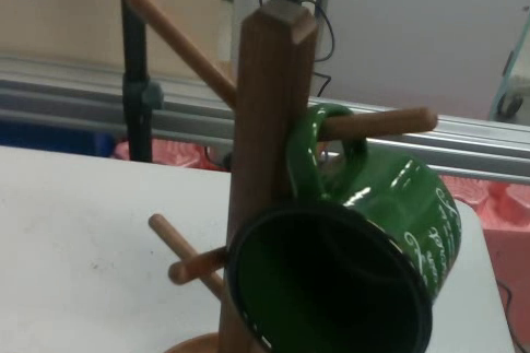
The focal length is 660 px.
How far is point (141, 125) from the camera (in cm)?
73.0
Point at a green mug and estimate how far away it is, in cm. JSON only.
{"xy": [336, 275], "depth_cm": 34.7}
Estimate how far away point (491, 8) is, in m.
1.007
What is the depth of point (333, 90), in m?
1.070
